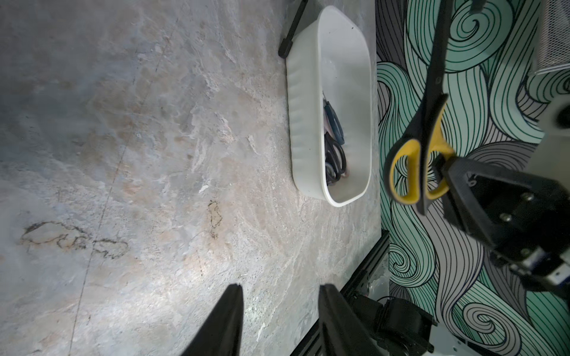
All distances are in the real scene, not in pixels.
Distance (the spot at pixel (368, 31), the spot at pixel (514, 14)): 287 millimeters
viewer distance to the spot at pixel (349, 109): 368 millimeters
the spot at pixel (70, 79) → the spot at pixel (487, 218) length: 342 millimeters
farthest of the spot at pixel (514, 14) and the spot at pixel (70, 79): The spot at pixel (514, 14)
